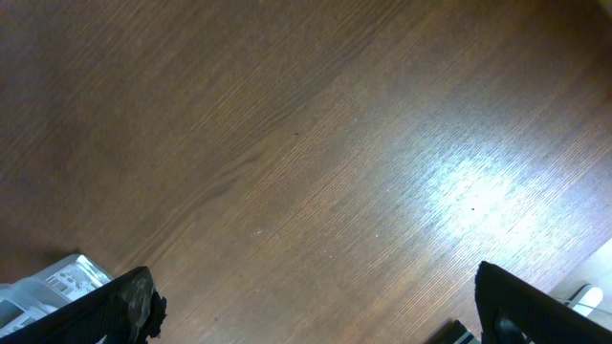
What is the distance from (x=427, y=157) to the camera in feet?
1.149

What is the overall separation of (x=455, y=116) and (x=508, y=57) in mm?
84

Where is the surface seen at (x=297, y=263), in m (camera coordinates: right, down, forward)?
(-0.006, 0.107, 0.361)

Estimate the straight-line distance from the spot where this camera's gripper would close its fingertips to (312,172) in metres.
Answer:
0.252

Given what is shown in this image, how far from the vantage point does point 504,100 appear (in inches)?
13.59

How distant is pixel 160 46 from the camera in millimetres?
314

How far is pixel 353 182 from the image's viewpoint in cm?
34.9

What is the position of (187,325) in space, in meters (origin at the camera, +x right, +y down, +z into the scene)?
(-0.136, 0.183, 0.364)

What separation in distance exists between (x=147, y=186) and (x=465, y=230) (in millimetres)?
367

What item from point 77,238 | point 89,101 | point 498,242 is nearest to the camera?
point 89,101

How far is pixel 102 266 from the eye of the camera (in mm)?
346

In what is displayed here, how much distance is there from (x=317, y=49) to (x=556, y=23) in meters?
0.262

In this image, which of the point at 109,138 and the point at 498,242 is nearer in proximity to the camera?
the point at 109,138

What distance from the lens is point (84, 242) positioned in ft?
1.117

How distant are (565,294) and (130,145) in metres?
0.551

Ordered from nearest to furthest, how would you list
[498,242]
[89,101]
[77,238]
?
1. [89,101]
2. [77,238]
3. [498,242]

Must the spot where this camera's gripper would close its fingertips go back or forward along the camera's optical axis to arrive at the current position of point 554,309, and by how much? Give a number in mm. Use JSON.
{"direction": "back", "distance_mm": 29}

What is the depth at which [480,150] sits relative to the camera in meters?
0.353

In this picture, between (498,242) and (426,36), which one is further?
(498,242)

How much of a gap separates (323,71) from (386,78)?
0.069 meters

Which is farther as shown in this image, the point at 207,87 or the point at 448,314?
the point at 448,314

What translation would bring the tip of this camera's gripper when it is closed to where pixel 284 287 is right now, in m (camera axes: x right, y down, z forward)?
(-0.022, 0.102, 0.269)

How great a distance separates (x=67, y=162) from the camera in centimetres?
32.6

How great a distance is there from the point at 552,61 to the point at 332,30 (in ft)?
0.814

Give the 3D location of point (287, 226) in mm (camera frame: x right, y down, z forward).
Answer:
(-18, 64, 353)

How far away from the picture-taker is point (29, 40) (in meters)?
0.305

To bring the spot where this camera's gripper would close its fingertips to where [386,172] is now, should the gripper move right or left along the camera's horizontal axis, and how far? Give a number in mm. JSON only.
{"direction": "right", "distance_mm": 94}
